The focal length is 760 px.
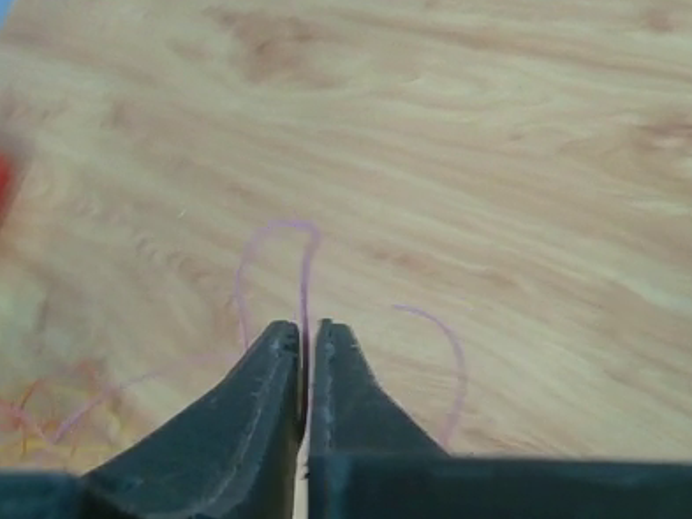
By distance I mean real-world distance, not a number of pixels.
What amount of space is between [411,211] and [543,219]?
0.272ft

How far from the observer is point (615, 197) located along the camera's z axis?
39.0cm

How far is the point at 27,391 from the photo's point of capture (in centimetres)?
60.7

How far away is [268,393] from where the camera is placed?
4.04 inches

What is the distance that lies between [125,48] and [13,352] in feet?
0.94

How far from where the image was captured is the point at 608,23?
0.42 m

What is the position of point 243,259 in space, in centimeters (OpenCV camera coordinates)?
(-7.0, 0.0, 51.9)

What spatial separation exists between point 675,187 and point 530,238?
0.08 metres

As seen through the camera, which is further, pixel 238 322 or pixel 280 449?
pixel 238 322

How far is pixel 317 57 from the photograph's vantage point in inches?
21.25

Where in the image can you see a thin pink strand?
(305, 277)

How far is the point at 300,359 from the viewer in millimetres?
120

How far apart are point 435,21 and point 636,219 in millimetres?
194

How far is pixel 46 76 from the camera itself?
74.0 centimetres

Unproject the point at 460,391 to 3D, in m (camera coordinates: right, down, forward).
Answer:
(0.061, 0.070, 0.406)

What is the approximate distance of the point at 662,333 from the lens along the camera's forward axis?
0.36 metres

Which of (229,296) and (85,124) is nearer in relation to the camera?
(229,296)

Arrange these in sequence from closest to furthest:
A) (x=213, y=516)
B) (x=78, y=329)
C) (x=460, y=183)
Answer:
1. (x=213, y=516)
2. (x=460, y=183)
3. (x=78, y=329)
